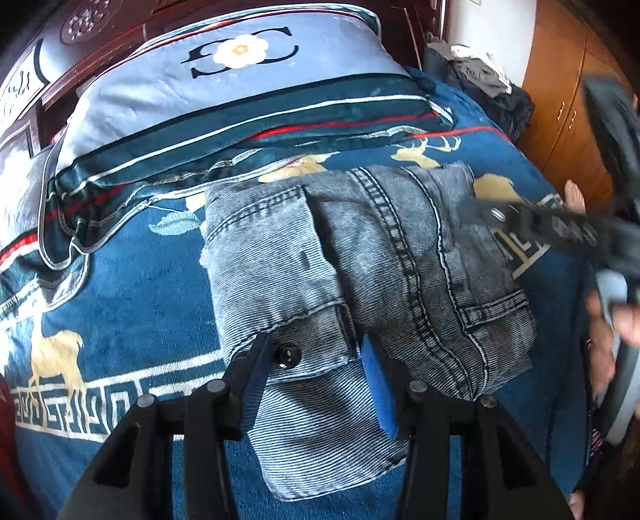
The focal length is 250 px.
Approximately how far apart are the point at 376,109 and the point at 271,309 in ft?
1.065

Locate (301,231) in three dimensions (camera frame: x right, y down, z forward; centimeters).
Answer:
(-0.8, -2.5, 13.9)

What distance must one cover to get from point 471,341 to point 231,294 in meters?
0.148

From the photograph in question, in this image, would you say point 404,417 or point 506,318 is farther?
point 506,318

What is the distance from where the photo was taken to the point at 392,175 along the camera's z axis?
0.157 metres

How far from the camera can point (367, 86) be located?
27.7 centimetres

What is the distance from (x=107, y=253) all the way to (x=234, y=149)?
214 millimetres

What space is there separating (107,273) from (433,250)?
1.056 feet

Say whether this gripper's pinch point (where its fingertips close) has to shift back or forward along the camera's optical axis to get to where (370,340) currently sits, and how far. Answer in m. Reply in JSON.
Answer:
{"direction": "back", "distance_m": 0.022}

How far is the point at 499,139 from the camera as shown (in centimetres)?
30.3

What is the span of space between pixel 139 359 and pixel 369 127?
0.385 m

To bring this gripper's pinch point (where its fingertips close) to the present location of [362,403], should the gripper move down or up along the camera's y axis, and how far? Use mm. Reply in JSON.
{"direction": "down", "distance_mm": 28}

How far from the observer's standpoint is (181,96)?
244mm

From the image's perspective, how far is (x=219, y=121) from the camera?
270 mm

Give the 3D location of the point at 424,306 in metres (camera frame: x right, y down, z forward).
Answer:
(0.063, 0.019, 0.133)

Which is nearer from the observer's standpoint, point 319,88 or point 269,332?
point 269,332

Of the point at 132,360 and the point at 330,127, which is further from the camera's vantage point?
the point at 330,127

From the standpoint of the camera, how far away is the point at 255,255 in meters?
0.142

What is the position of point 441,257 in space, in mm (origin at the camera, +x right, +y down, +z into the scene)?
(81, -11, 144)

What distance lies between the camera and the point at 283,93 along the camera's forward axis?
274 millimetres

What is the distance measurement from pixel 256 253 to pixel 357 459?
12.5cm

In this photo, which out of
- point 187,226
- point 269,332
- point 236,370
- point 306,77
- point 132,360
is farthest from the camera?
point 306,77

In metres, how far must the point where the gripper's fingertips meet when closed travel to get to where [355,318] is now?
0.025

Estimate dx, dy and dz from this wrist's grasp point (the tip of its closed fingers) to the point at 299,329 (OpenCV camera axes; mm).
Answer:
(-8, -7, -8)

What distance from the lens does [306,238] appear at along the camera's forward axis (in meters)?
0.137

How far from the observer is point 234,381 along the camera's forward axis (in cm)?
7.9

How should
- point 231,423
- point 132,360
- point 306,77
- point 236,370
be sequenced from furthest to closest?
1. point 306,77
2. point 132,360
3. point 236,370
4. point 231,423
